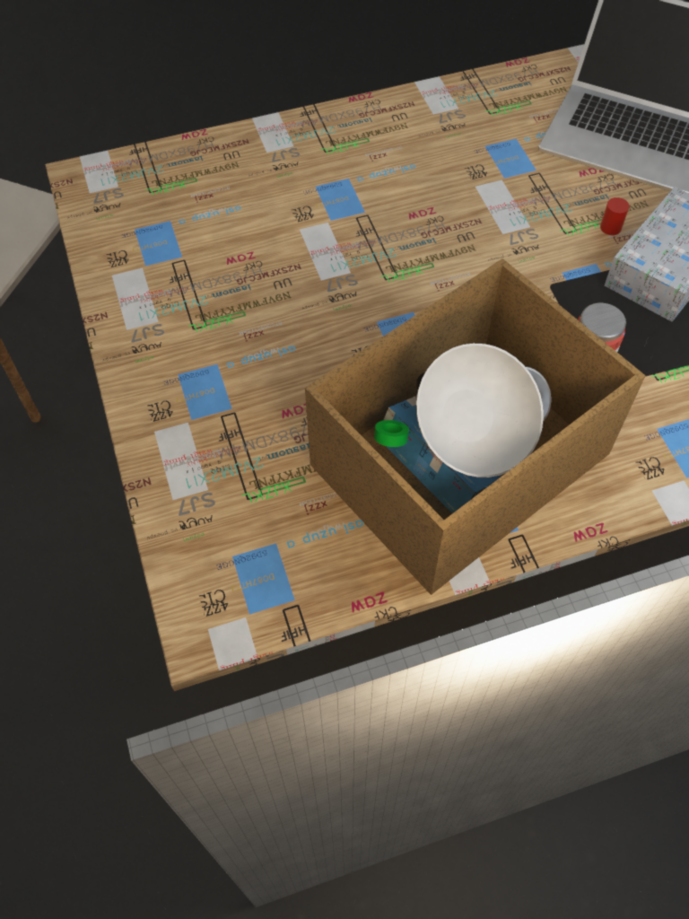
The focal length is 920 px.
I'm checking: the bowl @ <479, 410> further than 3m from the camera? No
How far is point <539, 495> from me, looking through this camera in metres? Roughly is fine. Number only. 1.4
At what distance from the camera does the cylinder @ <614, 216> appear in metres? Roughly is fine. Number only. 1.8
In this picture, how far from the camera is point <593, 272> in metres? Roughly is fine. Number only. 1.8
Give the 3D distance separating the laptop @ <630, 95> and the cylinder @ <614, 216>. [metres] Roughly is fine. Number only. 0.4
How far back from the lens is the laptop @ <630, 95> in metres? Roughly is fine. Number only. 2.0
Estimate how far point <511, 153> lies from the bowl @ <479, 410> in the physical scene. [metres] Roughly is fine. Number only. 0.8
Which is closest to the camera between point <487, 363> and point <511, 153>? point <487, 363>
